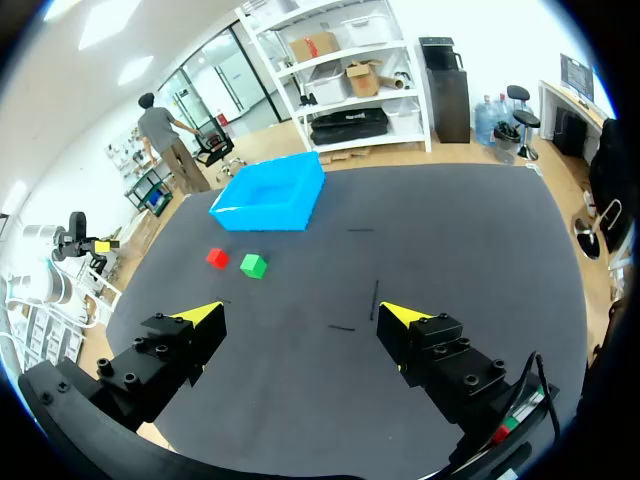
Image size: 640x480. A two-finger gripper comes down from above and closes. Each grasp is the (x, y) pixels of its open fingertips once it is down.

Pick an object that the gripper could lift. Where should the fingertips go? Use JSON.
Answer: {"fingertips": [[209, 272], [232, 249]]}

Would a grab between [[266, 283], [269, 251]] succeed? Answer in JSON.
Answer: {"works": false, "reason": "slips"}

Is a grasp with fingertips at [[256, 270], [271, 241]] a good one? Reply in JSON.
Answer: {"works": false, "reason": "finger_hits_object"}

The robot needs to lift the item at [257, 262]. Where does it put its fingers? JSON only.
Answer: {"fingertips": [[250, 285], [257, 254]]}

